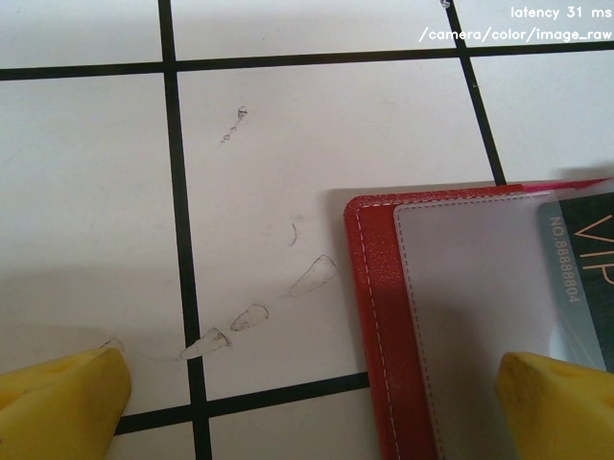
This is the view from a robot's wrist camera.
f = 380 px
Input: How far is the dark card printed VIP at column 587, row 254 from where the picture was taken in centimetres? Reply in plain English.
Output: Its depth is about 10.5 cm.
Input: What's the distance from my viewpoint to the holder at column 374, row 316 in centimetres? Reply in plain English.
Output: Looks like 9.9 cm.
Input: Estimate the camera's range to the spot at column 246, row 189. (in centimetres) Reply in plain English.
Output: Estimated at 11.1 cm.
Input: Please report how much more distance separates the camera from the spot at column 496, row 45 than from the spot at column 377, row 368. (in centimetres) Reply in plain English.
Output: About 3.9 cm.
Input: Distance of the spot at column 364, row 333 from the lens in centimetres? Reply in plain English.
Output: Maybe 9.9 cm.
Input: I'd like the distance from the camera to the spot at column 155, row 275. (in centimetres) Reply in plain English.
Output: Roughly 10.2 cm.
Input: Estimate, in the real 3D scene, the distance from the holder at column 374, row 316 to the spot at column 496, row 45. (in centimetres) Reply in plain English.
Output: approx 10.9 cm
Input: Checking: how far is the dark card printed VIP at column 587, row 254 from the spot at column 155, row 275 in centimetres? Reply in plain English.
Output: Approximately 11.9 cm.
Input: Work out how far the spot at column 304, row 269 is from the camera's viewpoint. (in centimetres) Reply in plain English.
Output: I'd say 10.7 cm.
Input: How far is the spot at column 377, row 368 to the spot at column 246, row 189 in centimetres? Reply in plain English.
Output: Estimated: 6.1 cm.
